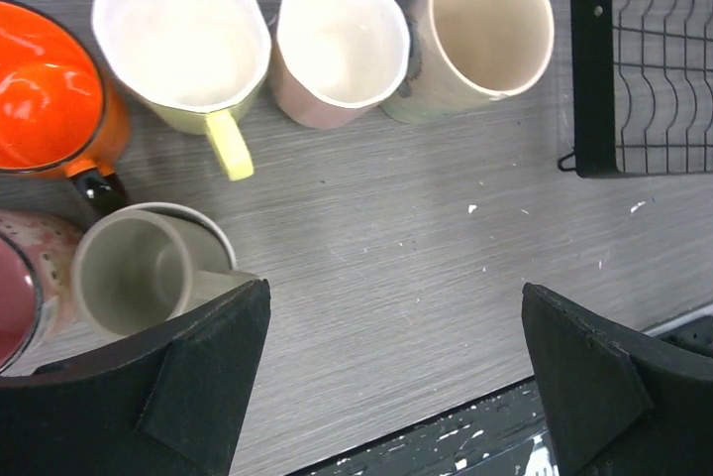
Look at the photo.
**After a horizontal flip of the picture, would the cream mug at (481,40) sit further to the right or left than the bright orange cup?**
left

**To get the pale pink mug at (30,240) sliding toward the cream mug at (481,40), which side of it do I hit, right or left, camera view?**
left

**Going from the bottom of the image toward the top, which do you get to later: the cream mug at (481,40) or the bright orange cup?**
the cream mug

**If the bright orange cup gets towed away from the middle of the image, which side goes first, right or left?**
left

**If a flash went off at the camera, which object would its light reach first, the cream mug at (481,40) or the pale pink mug at (30,240)?**
the pale pink mug

**Between saying the pale pink mug at (30,240) is on the photo's right and saying it is on the photo's left, which is accurate, the second or the first?**
the second

